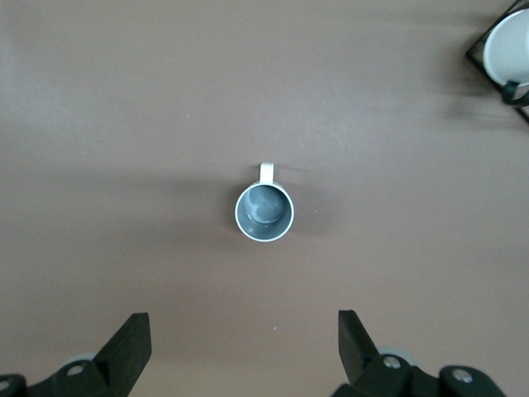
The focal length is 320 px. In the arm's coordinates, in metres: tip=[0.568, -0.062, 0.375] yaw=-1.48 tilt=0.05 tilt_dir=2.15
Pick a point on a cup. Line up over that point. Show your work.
Cup: at (265, 206)
Where the gripper would land: (267, 205)
Gap right in the image ≈ -0.003 m
Gap up in the image ≈ -0.002 m
Image right, in the arm's axes = (cos(yaw), sin(yaw)) = (cos(-1.48), sin(-1.48)) = (0.091, -0.996)
Image up, in the arm's axes = (-sin(yaw), cos(yaw)) = (0.996, 0.091)
Move = gap right × image right + gap up × image up = -0.003 × (0.091, -0.996) + (-0.002) × (0.996, 0.091) = (-0.002, 0.003) m
New position = tip + move = (0.568, -0.062) + (-0.002, 0.003) = (0.566, -0.059) m
Length of the move = √((-0.002)² + 0.003²) = 0.004 m
Lined up before moving (within 0.02 m)? 0.004 < 0.02, so yes
